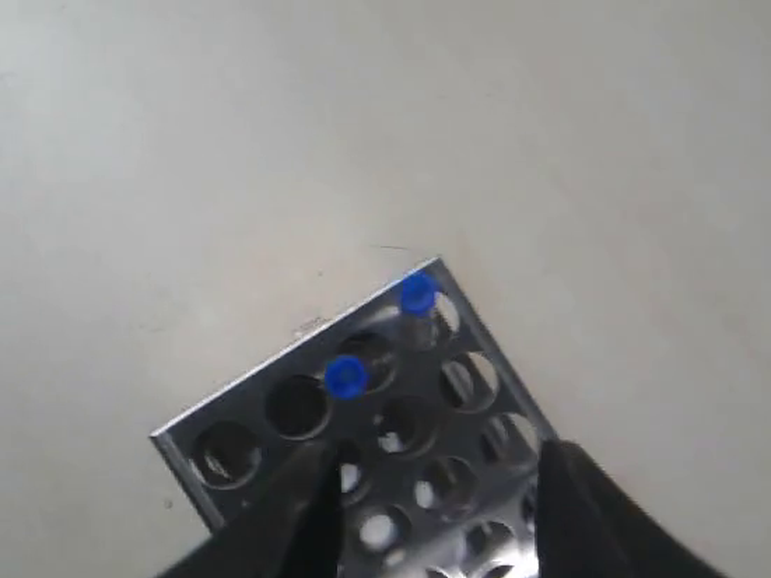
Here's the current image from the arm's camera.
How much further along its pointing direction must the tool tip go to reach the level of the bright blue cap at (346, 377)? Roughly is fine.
7 centimeters
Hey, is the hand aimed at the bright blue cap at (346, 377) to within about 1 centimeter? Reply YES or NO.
NO
